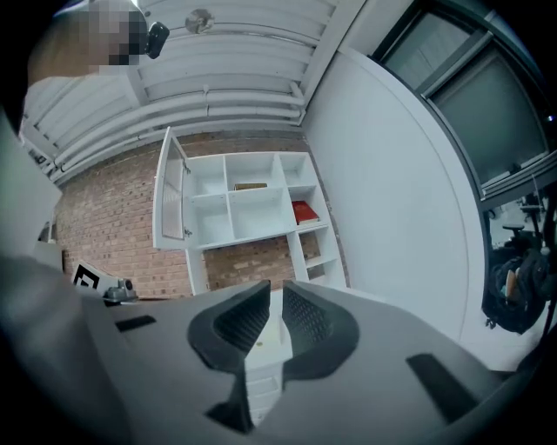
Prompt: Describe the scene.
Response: A wide-angle wrist view shows a dark two-fingered gripper in front of a white shelving unit against a brick wall. Most of the compartments are empty, and a glass-paned door hangs open on the left. White pipes run along the top of the room, and a dark-framed window is on the right.

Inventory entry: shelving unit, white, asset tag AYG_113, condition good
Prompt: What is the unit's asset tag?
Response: The asset tag is AYG_113.

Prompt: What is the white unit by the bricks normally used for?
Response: Storing or displaying items

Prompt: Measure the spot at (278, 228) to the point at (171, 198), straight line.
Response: About 78.6 cm.

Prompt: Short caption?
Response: Gripper facing a white shelf unit

